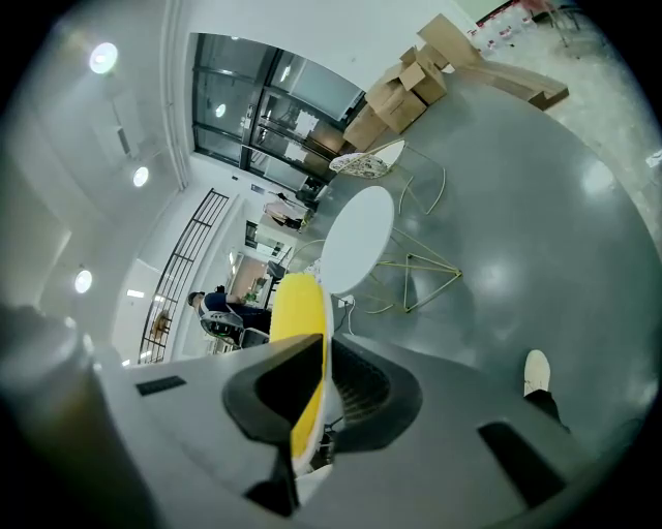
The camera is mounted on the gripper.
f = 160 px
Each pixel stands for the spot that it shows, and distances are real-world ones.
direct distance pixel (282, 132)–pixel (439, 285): 4.27 m.
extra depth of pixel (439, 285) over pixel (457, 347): 0.23 m.
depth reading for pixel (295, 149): 3.39 m.
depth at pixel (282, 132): 3.03 m.
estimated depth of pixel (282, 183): 4.41 m.
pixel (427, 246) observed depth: 0.98 m.
